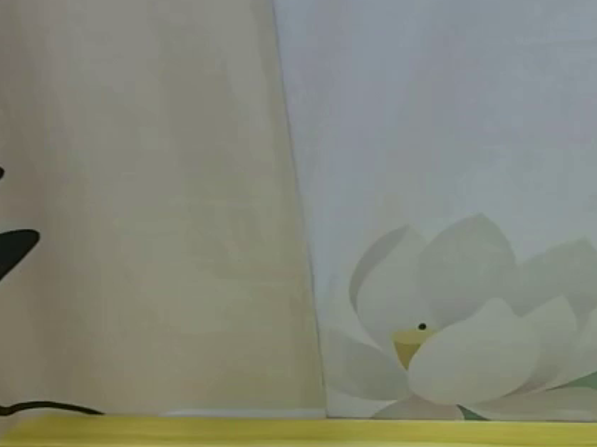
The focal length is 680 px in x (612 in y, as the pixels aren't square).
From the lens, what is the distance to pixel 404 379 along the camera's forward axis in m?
0.821

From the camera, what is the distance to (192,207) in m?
0.750

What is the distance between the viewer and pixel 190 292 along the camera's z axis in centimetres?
80.4

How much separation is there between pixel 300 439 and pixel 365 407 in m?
0.089

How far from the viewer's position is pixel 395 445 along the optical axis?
79.8cm

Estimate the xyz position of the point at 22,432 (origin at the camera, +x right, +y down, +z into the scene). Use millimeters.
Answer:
(-321, 277, 885)

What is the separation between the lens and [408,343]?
79.5 centimetres

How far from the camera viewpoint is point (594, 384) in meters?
0.787

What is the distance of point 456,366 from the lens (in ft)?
2.627

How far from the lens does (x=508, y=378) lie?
0.798 metres

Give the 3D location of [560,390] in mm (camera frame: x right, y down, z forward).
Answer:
(324, 229, 799)

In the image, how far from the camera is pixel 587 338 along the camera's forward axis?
2.488 ft

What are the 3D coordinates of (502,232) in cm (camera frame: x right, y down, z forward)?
(22.3, 1.1, 71.7)
